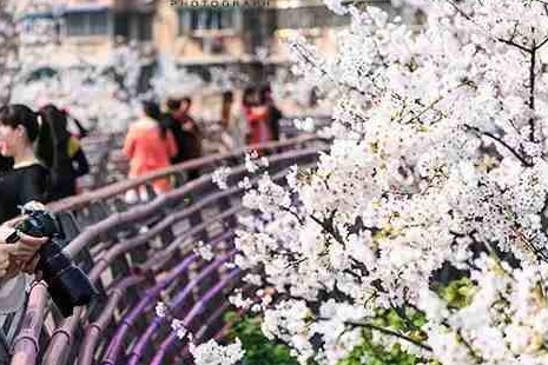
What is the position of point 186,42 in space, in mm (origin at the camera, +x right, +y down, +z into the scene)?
(-3519, -5636, 66595)

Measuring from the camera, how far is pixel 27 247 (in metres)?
4.45

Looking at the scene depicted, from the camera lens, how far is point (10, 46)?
4178 cm

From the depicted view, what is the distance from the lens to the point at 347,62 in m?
6.99

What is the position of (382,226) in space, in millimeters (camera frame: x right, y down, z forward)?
(339, 138, 5184)

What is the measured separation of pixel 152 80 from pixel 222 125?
32.1m

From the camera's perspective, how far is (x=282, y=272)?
576 centimetres

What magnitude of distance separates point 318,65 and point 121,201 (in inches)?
130

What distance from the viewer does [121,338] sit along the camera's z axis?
7.13 metres

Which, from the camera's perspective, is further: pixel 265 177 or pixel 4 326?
pixel 265 177

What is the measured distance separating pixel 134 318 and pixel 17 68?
31.7 metres

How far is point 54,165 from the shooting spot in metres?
8.69

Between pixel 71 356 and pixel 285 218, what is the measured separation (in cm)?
93

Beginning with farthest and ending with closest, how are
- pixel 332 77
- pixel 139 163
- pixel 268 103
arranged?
pixel 268 103 > pixel 139 163 > pixel 332 77

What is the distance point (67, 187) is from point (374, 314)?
21.3 ft

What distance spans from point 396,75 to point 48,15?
57.0 meters

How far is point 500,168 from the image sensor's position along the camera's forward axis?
5564mm

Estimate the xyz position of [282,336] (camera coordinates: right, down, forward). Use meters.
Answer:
(0.03, 0.51, 5.49)

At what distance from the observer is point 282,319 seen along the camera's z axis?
17.9 feet

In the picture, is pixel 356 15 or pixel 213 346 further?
pixel 356 15

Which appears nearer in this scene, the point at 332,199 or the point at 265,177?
the point at 332,199

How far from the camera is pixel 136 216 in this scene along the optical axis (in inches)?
346

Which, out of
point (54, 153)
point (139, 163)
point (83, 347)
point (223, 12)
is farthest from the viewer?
point (223, 12)
